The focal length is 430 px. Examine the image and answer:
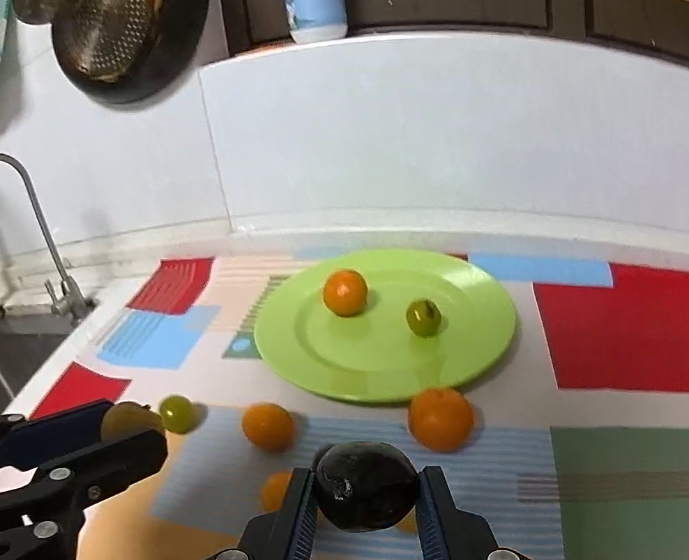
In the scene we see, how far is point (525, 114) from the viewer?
1.227 feet

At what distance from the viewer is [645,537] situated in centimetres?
16.6

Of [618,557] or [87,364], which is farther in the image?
[87,364]

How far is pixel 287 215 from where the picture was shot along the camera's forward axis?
48.8 centimetres

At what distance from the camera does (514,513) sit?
7.88 inches

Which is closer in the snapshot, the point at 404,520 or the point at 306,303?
the point at 404,520

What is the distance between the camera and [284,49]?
39.3 cm

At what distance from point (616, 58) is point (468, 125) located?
0.172m

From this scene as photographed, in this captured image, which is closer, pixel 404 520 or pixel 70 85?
pixel 404 520

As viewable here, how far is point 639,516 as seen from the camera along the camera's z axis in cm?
17.8

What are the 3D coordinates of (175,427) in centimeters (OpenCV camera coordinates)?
(-12.3, 10.1, 27.9)

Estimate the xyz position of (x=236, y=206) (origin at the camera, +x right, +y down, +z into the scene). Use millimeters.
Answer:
(-126, -89, 495)

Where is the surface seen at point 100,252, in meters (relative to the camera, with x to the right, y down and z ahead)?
(-0.354, -0.054, 0.556)

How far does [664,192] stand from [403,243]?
0.301 metres

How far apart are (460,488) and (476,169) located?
311 millimetres

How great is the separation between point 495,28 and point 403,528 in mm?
473

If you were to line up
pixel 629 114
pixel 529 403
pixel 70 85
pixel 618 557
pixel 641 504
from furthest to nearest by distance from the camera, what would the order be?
1. pixel 70 85
2. pixel 629 114
3. pixel 529 403
4. pixel 641 504
5. pixel 618 557

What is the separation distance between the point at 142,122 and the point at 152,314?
235 millimetres

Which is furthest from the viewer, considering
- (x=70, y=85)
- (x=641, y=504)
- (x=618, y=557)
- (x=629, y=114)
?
(x=70, y=85)

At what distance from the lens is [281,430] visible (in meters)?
0.255

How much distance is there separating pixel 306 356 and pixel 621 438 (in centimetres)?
24.2

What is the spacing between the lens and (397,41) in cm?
36.7

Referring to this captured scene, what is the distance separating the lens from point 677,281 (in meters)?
0.368
